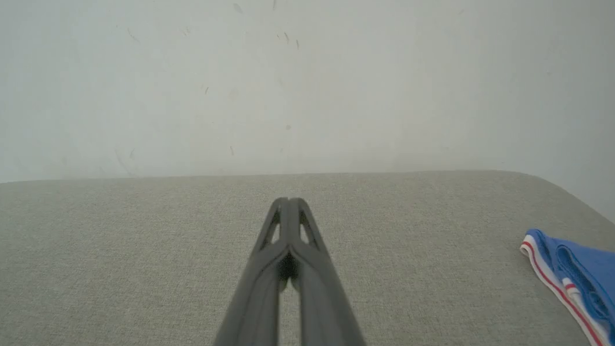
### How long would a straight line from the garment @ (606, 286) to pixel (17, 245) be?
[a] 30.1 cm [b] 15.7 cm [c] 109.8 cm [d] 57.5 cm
d

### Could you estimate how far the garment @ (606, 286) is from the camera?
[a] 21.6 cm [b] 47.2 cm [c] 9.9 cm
a

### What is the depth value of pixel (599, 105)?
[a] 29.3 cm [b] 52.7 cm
b

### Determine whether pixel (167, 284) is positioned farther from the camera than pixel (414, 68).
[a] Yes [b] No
b

